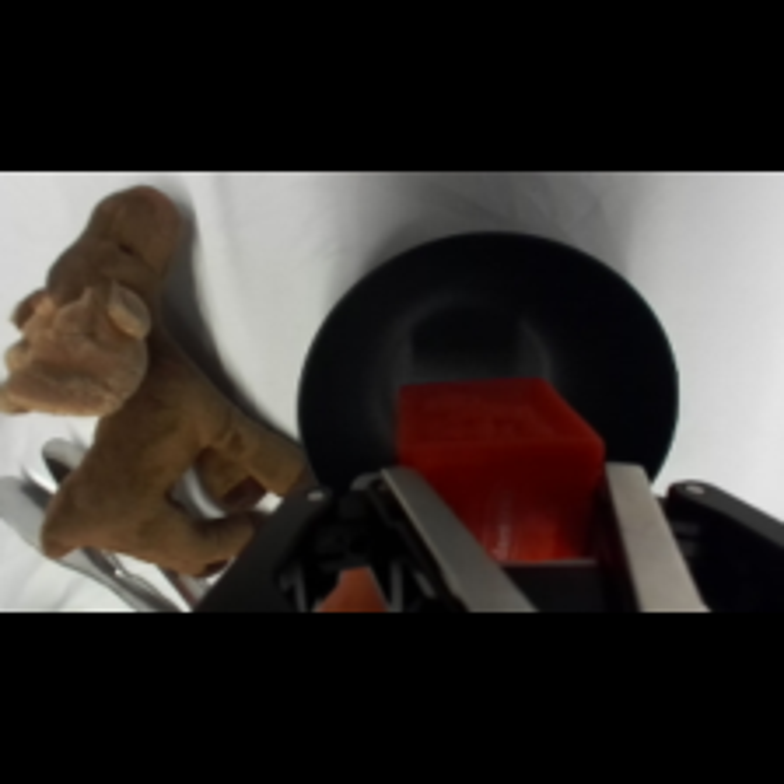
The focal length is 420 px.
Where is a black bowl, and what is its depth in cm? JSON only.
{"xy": [470, 306], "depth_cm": 22.9}
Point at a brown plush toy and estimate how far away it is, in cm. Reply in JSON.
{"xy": [96, 344], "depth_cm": 17.3}
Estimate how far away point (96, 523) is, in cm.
20.5
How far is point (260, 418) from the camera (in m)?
0.263
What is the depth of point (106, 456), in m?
0.207
